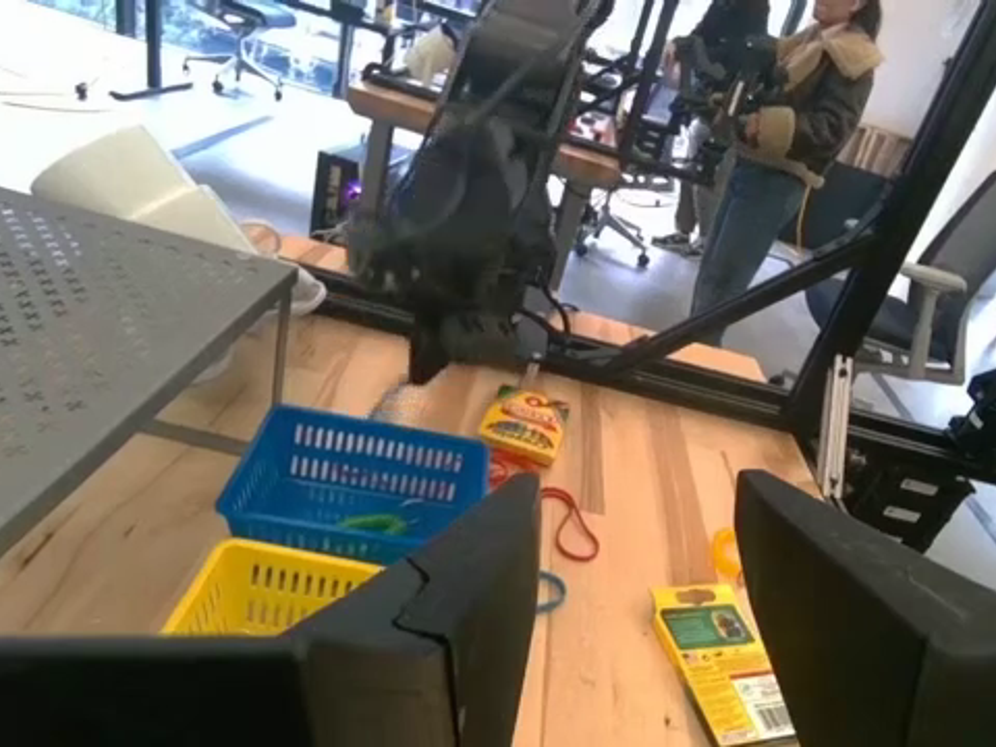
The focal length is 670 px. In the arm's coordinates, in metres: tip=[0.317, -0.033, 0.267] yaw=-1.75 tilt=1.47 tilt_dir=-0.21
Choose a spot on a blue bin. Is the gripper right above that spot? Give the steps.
Blue bin: at (335, 467)
Where the gripper would land: below the picture
Gap right in the picture ≈ -0.128 m
Gap up in the picture ≈ 0.312 m
Picture right, in the arm's axes = (cos(yaw), sin(yaw)) = (cos(-1.75), sin(-1.75)) = (-0.178, -0.984)
Picture up, in the arm's axes = (-sin(yaw), cos(yaw)) = (0.984, -0.178)
Move = gap right × picture right + gap up × picture up = -0.128 × (-0.178, -0.984) + 0.312 × (0.984, -0.178) = (0.330, 0.070) m
New position = tip + move = (0.317, -0.033) + (0.330, 0.070) = (0.647, 0.037) m
Length of the move = √(0.330² + 0.070²) = 0.337 m
Lined up (within 0.02 m)? 0.337 ≥ 0.02, so no
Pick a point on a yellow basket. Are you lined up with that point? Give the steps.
Yellow basket: at (264, 584)
Where the gripper would land: below the picture
Gap right in the picture ≈ -0.124 m
Gap up in the picture ≈ 0.187 m
Picture right, in the arm's axes = (cos(yaw), sin(yaw)) = (cos(-1.75), sin(-1.75)) = (-0.178, -0.984)
Picture up, in the arm's axes = (-sin(yaw), cos(yaw)) = (0.984, -0.178)
Move = gap right × picture right + gap up × picture up = -0.124 × (-0.178, -0.984) + 0.187 × (0.984, -0.178) = (0.206, 0.089) m
New position = tip + move = (0.317, -0.033) + (0.206, 0.089) = (0.523, 0.056) m
Length of the move = √(0.206² + 0.089²) = 0.224 m
Lined up (within 0.02 m)? 0.224 ≥ 0.02, so no
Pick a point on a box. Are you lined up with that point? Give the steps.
Box: at (702, 629)
Where the gripper would land: below the picture
Gap right in the picture ≈ 0.146 m
Gap up in the picture ≈ 0.249 m
Picture right, in the arm's axes = (cos(yaw), sin(yaw)) = (cos(-1.75), sin(-1.75)) = (-0.178, -0.984)
Picture up, in the arm's axes = (-sin(yaw), cos(yaw)) = (0.984, -0.178)
Move = gap right × picture right + gap up × picture up = 0.146 × (-0.178, -0.984) + 0.249 × (0.984, -0.178) = (0.219, -0.188) m
New position = tip + move = (0.317, -0.033) + (0.219, -0.188) = (0.536, -0.221) m
Length of the move = √(0.219² + (-0.188)²) = 0.289 m
Lined up (within 0.02 m)? 0.289 ≥ 0.02, so no
